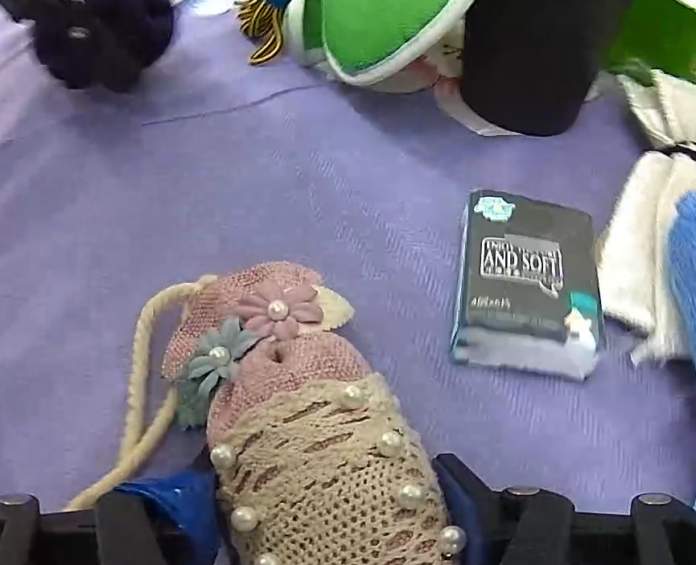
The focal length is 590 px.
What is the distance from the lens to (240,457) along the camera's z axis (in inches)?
4.60

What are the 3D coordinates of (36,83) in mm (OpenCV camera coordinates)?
(-177, -116, 297)

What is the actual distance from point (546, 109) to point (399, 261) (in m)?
0.122

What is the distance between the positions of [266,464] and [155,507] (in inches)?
1.10

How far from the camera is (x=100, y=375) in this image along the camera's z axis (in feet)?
0.602

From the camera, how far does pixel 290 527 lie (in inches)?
4.15

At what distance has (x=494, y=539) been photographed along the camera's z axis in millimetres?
88

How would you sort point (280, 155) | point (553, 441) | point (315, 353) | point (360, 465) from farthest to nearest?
point (280, 155)
point (553, 441)
point (315, 353)
point (360, 465)

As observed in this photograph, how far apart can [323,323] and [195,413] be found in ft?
0.124

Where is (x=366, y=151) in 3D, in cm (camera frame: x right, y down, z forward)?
(0.8, -5.9, 26.7)

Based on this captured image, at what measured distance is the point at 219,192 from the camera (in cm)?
24.4

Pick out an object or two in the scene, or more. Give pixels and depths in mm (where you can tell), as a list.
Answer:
- tissue pack [528,290]: 188 mm
- white cloth [656,225]: 212 mm
- pink lace pouch [310,434]
- black cup [561,1]: 225 mm

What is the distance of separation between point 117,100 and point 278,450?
9.37 inches

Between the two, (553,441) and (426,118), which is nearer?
(553,441)

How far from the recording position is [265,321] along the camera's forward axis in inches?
5.68

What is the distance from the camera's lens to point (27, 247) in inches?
8.69

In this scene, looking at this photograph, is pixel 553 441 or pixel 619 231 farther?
pixel 619 231

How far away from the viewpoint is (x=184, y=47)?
12.86 inches
